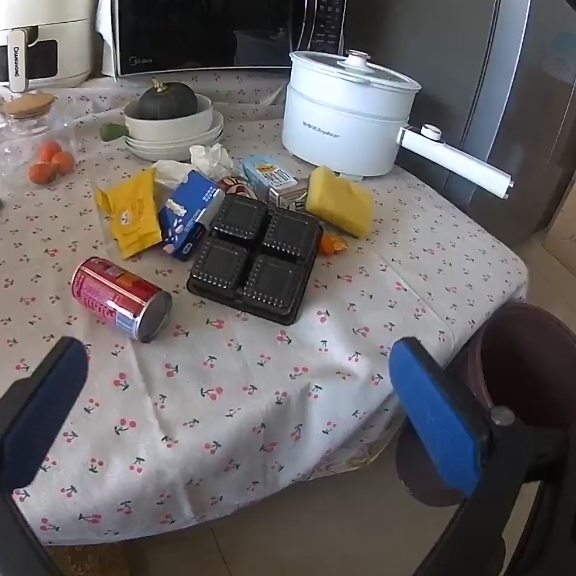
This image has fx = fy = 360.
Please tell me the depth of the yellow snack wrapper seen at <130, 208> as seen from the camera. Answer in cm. 43.2 cm
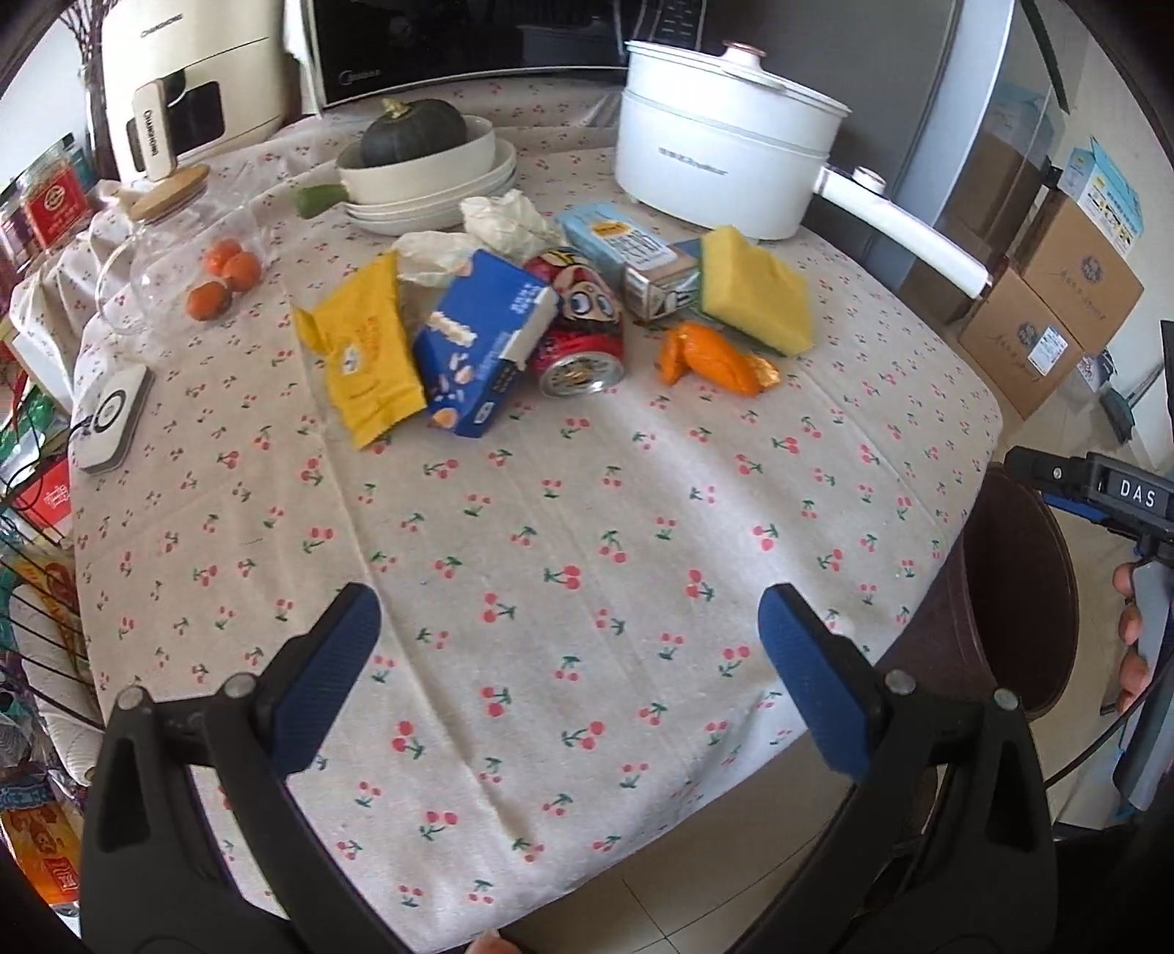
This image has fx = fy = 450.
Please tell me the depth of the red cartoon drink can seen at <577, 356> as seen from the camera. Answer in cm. 22.7 cm
